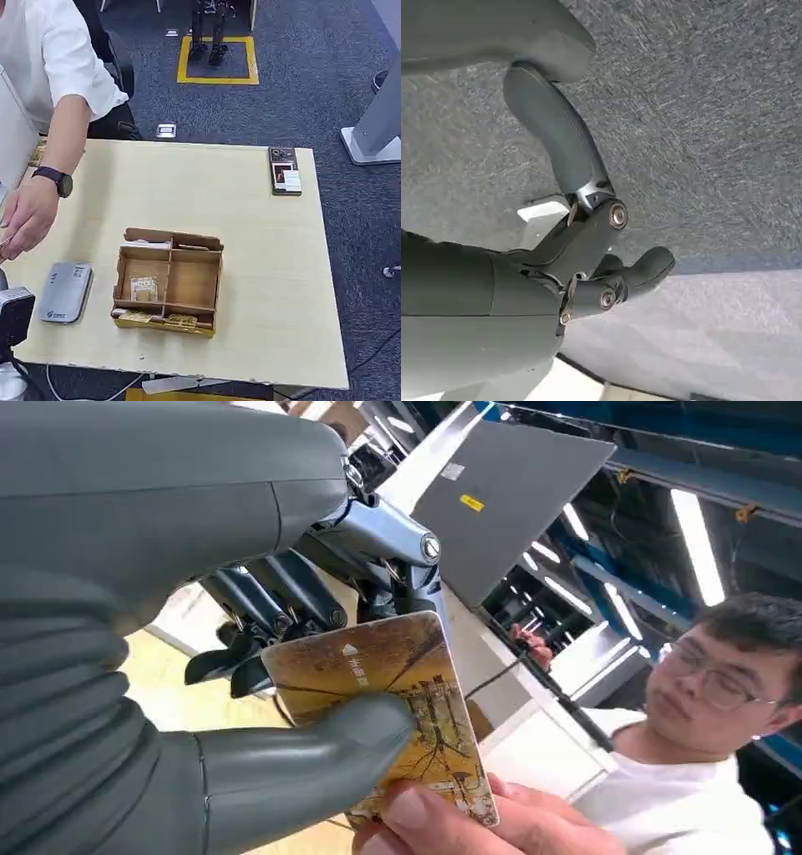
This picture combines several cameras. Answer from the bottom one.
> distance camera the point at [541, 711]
42.2 cm
